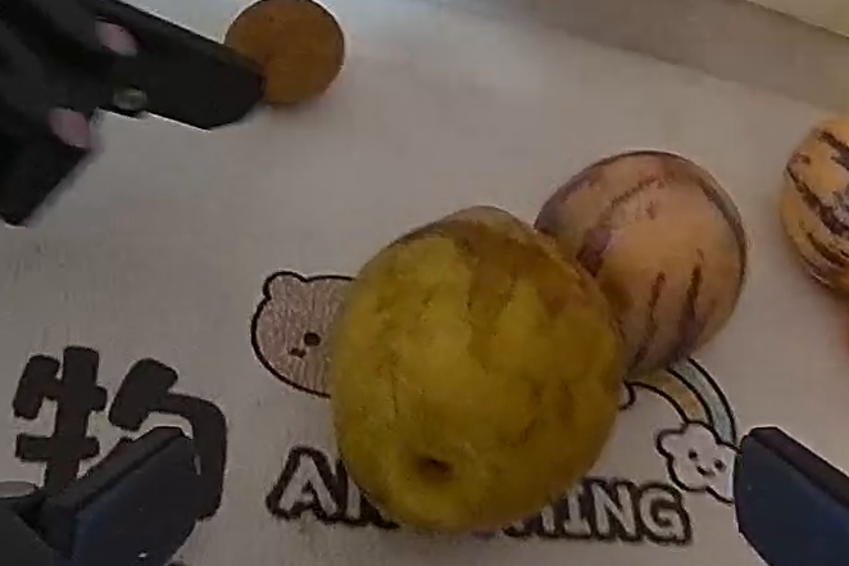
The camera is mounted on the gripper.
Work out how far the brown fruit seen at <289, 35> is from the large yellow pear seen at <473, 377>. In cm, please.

Around 11.8 centimetres

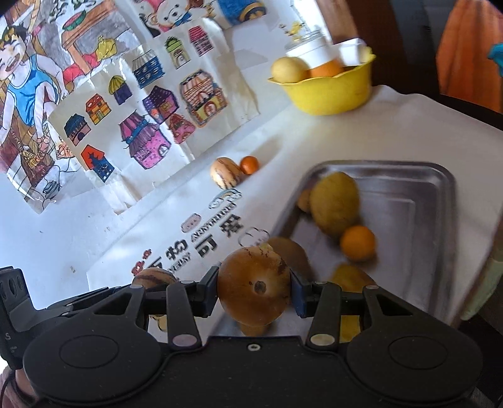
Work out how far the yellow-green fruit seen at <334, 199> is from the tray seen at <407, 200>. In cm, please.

Around 9.5 centimetres

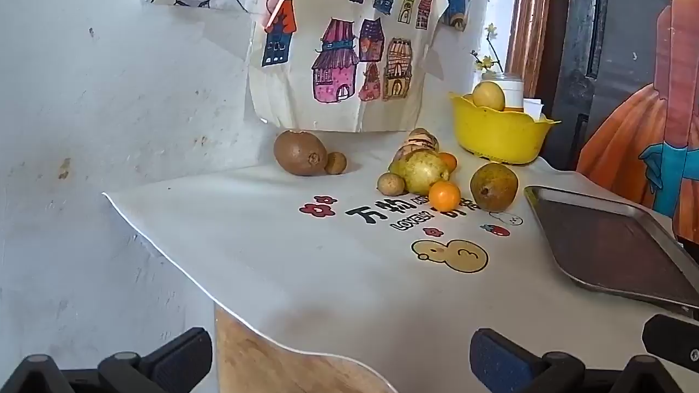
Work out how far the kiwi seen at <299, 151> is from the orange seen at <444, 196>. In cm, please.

Around 16.1 centimetres

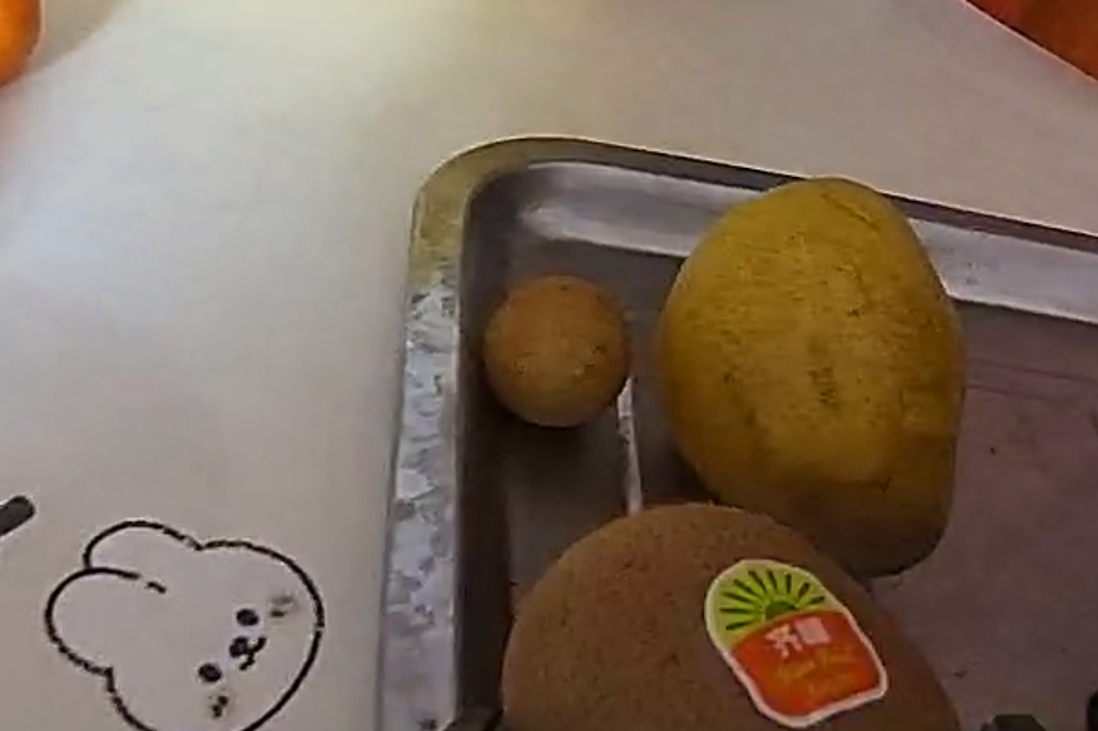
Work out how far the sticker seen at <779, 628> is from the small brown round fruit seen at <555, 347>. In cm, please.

Around 10.5 centimetres

